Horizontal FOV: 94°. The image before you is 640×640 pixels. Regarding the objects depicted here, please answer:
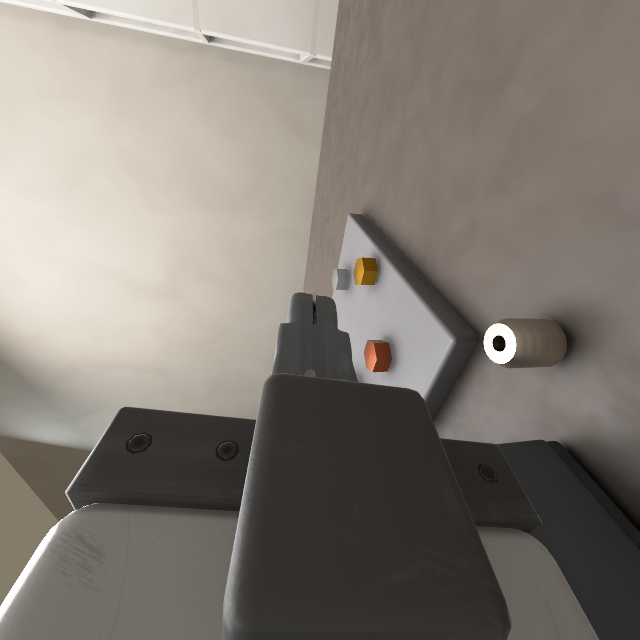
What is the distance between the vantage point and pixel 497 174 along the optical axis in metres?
0.222

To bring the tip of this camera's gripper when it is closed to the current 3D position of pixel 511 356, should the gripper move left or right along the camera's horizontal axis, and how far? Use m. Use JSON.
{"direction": "right", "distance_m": 0.114}

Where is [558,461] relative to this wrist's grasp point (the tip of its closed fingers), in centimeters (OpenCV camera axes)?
(13.4, 7.8, 0.2)

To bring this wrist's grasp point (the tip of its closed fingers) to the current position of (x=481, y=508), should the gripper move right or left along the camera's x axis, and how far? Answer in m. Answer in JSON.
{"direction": "right", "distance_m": 0.040}

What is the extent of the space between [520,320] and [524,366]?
2.7 centimetres

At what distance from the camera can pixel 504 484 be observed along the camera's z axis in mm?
70

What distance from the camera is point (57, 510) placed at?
2775 mm

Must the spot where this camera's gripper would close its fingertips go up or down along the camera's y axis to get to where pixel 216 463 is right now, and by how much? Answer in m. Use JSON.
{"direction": "down", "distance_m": 0.031}

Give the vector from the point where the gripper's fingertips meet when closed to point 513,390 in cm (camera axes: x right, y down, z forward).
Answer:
(14.0, 5.1, 5.0)

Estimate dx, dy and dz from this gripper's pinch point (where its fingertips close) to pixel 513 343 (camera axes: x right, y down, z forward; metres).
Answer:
(0.115, 0.015, 0.010)

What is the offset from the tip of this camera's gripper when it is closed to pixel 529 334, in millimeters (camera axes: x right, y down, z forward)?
(122, 10, 8)

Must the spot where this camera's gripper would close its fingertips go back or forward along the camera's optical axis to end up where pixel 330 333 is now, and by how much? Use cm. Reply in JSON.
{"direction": "back", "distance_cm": 3.5}

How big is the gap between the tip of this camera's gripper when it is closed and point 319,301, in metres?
0.016

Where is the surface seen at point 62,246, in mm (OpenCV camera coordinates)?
(-1259, -359, 1462)

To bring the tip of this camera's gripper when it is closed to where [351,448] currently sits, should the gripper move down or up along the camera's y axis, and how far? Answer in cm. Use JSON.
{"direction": "down", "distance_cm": 2.1}

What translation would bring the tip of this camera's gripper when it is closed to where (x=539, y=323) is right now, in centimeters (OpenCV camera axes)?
(13.3, 0.4, 1.6)

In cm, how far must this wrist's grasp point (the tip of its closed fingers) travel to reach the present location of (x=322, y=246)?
62.8

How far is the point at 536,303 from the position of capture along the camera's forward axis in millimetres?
191

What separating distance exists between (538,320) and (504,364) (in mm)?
34

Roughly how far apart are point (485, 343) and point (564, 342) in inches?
1.56
